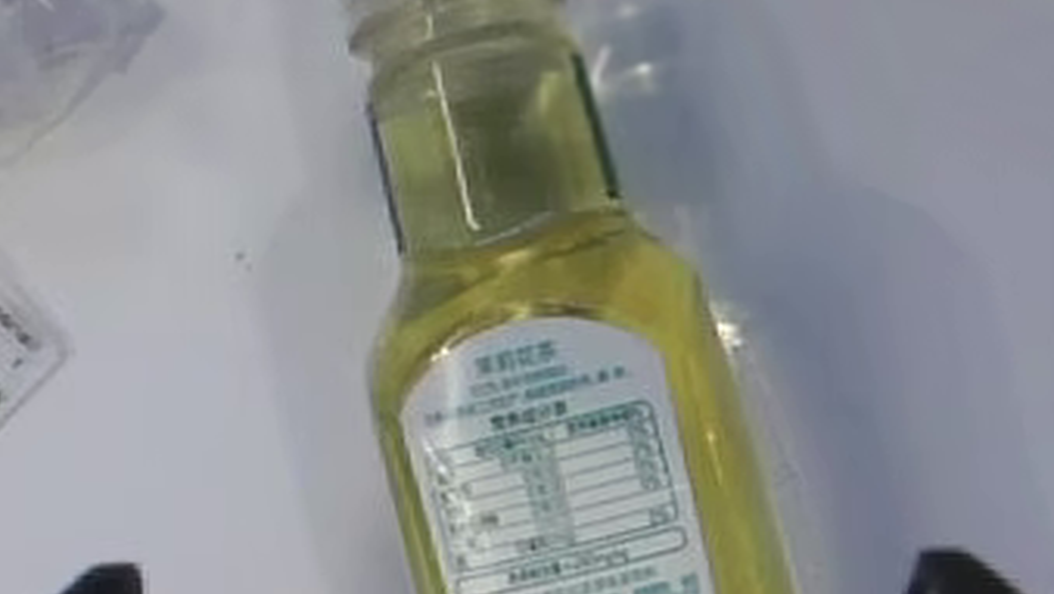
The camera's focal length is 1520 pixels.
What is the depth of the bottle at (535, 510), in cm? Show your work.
Actual span ≈ 5.8 cm
Edge pixels: (404, 542), (755, 459)
Span in pixels = √((755 - 404)² + (542 - 459)²) = 361 px
Distance = focal length · actual span / span in pixels = 1520 · 5.8 / 361 = 24.4 cm
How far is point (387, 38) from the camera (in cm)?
26.0
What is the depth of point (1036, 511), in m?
0.29
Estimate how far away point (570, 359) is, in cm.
23.7
